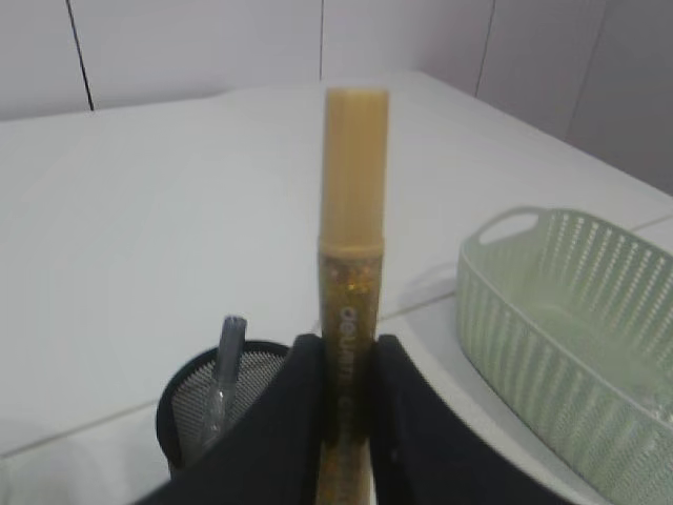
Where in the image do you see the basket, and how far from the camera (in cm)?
(573, 317), 46.3 cm

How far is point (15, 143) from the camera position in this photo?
27.41 inches

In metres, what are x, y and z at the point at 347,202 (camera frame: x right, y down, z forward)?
(0.002, -0.006, 0.099)

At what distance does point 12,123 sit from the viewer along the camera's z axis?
0.748m

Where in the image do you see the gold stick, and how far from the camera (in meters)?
(352, 221), 0.100 meters

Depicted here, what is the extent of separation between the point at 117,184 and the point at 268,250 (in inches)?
8.97

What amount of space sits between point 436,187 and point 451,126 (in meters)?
0.212

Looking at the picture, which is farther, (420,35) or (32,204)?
(420,35)

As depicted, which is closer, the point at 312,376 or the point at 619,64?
the point at 312,376

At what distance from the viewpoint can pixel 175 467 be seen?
9.08 inches

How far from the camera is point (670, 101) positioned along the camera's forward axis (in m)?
1.154

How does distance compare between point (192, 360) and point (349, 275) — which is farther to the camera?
point (192, 360)

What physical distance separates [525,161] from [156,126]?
0.537 m

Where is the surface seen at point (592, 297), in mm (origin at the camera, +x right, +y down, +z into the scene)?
(221, 54, 452)

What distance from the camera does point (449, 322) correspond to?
0.459 metres

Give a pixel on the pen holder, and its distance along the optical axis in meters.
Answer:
[195,404], 0.272 meters

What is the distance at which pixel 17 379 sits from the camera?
0.384 m

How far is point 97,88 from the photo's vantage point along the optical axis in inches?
31.64

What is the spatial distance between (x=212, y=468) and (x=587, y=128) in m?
1.485

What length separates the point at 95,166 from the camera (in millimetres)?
657
